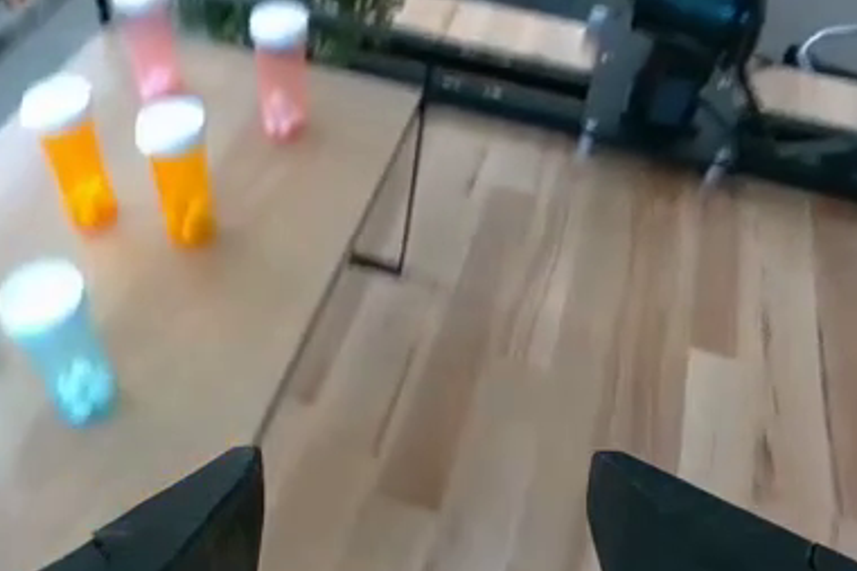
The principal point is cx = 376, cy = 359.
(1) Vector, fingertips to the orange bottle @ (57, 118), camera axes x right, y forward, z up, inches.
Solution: (-5.5, 7.3, 4.6)
